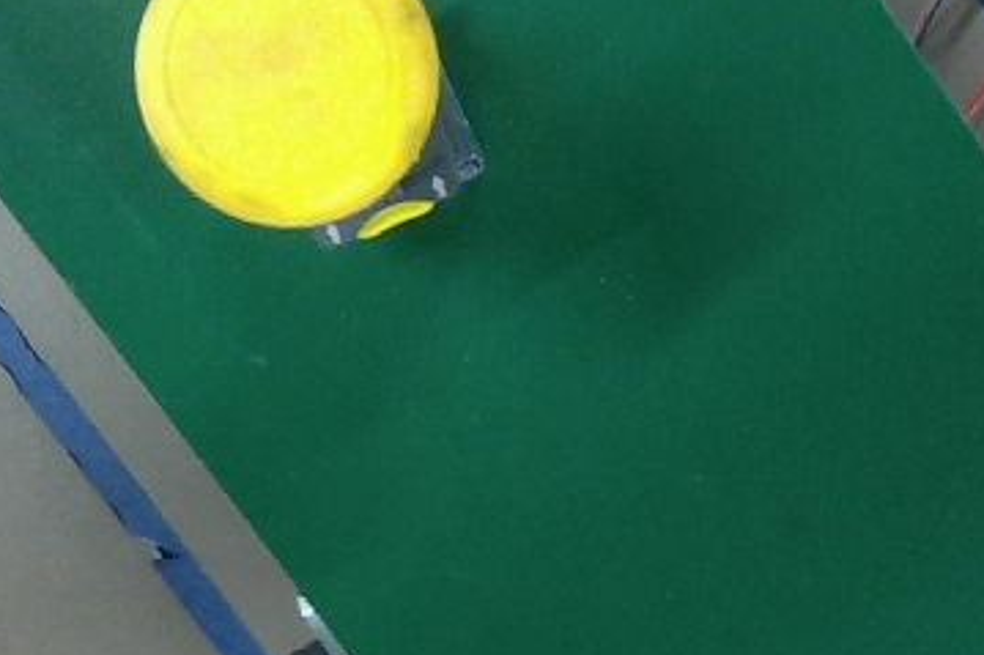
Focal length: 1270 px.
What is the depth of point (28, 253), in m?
0.310
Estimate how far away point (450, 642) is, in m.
0.241
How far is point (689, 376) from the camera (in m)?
0.232
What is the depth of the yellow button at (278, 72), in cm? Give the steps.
Actual size ≈ 3.9 cm
Edges: (135, 72), (437, 72)
Size in pixels = 437 - 135 = 302 px
Depth = focal length × actual size / size in pixels = 1270 × 3.9 / 302 = 16.4 cm
